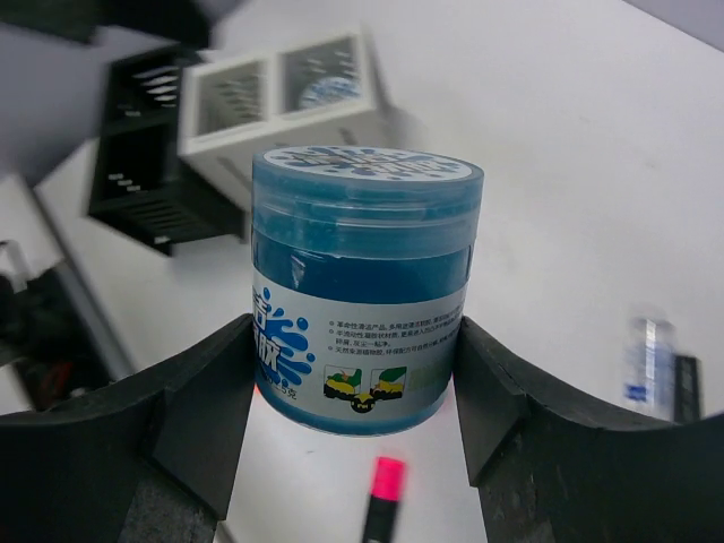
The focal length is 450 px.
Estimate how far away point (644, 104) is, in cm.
46.1
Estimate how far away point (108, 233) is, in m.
0.581
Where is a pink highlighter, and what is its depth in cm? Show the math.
Position in the image: (388, 481)
Endpoints: (370, 499), (397, 504)
Apparent size = sqrt((397 - 370)^2 + (504 - 499)^2) = 27 px
Actual size ≈ 2.4 cm
Depth = focal length * actual size / apparent size = 450 * 2.4 / 27 = 40.0 cm
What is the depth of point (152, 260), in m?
0.549
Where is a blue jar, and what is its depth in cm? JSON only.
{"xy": [363, 240], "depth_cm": 9.9}
